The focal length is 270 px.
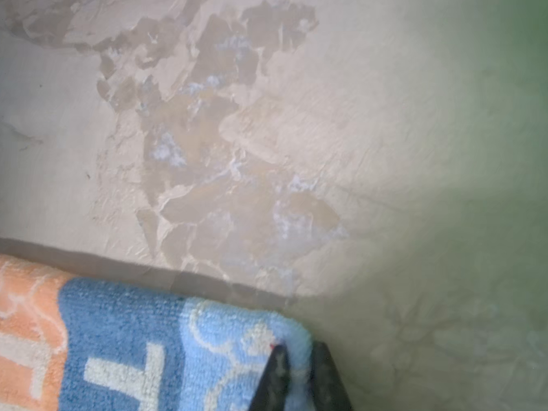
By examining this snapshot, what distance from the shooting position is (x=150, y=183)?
14.0 cm

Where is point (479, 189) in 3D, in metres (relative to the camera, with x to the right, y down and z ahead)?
(0.068, -0.005, 0.085)

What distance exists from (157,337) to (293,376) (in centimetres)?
5.9

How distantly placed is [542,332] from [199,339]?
0.374 ft

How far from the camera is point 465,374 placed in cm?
7.9

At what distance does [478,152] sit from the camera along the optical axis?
0.086m

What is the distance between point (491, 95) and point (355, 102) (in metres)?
0.046

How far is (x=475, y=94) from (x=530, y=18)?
2.9cm

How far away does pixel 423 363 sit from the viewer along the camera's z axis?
0.084m

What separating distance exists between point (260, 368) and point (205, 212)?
63 millimetres

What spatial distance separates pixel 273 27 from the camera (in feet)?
0.413

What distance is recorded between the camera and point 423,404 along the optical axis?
0.272 feet

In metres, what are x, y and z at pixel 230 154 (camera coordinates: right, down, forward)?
(-0.018, -0.021, 0.125)

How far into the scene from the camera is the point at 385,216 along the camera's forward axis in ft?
0.313

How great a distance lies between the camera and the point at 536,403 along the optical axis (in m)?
0.072

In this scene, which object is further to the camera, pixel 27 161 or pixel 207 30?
pixel 27 161

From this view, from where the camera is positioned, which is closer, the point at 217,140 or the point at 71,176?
the point at 217,140

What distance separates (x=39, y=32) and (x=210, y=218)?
18.4 cm

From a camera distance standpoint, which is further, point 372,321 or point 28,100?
point 28,100

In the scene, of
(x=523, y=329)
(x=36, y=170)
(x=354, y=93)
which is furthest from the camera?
(x=36, y=170)

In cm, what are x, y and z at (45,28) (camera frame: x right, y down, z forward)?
(-14.8, -10.8, 19.6)

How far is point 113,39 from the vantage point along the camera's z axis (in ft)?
0.549

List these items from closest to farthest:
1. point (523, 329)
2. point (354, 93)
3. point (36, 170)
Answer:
point (523, 329)
point (354, 93)
point (36, 170)
